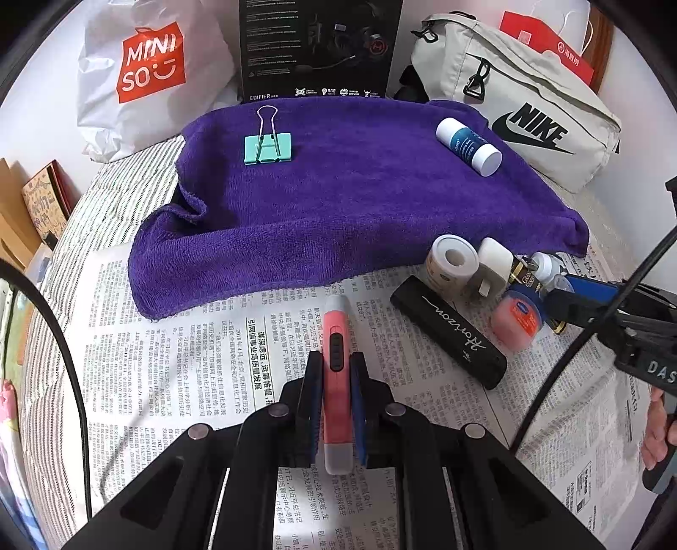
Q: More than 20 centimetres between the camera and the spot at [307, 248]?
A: No
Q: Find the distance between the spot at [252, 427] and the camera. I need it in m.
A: 0.067 metres
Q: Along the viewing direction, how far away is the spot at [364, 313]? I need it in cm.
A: 14.3 centimetres
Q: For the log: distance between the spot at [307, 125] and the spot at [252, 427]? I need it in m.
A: 0.275 metres
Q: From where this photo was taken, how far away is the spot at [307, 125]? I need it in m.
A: 0.234 metres
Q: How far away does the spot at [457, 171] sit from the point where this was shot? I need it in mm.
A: 219 millimetres
